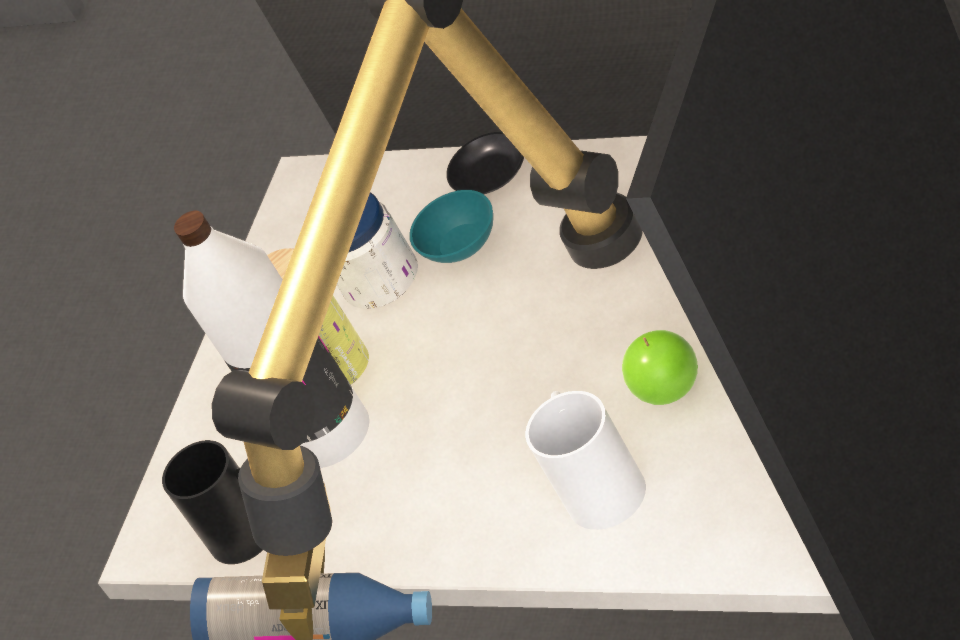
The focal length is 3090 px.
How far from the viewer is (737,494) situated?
9.083ft

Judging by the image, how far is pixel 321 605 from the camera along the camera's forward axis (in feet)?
8.93

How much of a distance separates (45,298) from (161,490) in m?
1.70

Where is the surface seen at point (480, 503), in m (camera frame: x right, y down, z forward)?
(0.000, 0.171, 2.882)

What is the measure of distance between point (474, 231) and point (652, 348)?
35.3cm

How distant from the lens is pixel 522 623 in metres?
3.92

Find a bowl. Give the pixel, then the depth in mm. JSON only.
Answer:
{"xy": [452, 226], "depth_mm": 3143}

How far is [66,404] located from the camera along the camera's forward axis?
14.862 ft

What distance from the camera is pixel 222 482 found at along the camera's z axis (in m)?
2.89

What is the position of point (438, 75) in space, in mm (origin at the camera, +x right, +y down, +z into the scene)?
(-45, -263, 3324)

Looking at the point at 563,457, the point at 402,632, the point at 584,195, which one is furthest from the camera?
the point at 402,632

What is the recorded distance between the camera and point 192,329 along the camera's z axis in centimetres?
453.2

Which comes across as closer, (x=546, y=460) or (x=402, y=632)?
(x=546, y=460)

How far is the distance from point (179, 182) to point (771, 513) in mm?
2189

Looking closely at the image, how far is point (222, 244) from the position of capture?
2827 mm

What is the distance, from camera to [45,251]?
478.5 centimetres

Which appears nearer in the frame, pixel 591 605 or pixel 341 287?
pixel 591 605

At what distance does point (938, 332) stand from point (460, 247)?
0.53 meters
